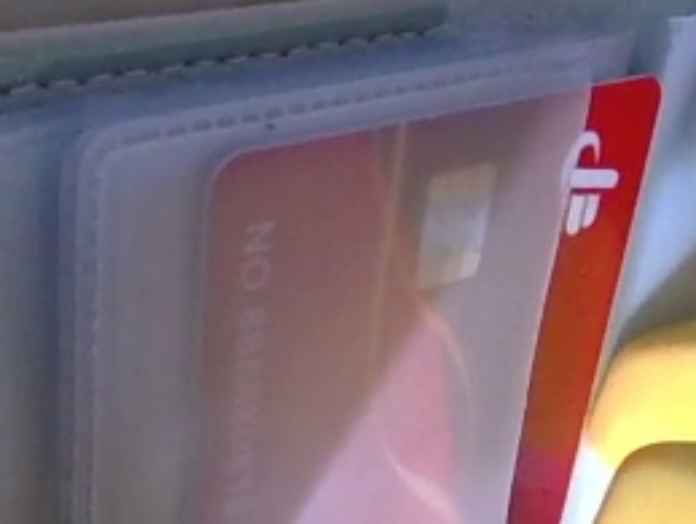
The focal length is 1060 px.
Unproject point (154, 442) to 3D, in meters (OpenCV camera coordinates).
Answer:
(-0.015, 0.014, 0.082)

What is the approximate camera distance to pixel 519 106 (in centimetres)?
9.8

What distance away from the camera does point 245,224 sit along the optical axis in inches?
3.17

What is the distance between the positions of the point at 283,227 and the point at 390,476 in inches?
1.30

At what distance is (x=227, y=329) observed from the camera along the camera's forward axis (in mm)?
83

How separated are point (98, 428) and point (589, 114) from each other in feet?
0.182

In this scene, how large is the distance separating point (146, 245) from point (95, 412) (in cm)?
1.3

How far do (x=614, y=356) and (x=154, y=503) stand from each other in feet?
0.216

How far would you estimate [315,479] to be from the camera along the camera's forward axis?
3.82 inches

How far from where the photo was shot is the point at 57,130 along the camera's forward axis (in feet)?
0.227

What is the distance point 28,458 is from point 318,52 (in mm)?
40

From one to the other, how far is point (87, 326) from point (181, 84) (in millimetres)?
19

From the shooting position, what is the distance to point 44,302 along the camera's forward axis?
0.073m

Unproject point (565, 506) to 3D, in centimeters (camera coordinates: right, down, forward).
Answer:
(2.5, 2.9, 13.3)

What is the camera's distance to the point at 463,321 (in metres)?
0.103

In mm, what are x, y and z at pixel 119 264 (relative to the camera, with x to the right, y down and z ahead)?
(-16, 0, 74)

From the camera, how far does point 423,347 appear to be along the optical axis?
0.330 feet

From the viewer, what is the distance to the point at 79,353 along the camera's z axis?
2.95 inches
